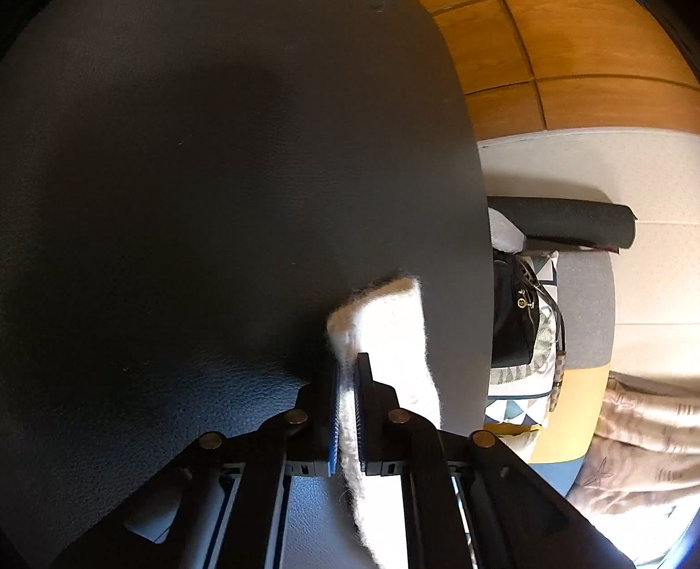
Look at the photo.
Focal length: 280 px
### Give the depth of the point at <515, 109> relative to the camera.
Around 0.698m

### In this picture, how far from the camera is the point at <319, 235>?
Around 0.118m

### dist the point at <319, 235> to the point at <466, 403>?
Around 0.265m

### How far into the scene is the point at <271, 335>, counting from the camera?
Around 0.100m

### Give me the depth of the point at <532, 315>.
Around 0.555m

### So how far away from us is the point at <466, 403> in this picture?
Around 0.274m

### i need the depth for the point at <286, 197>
Around 0.105m

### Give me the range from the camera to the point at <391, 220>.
Around 0.160m

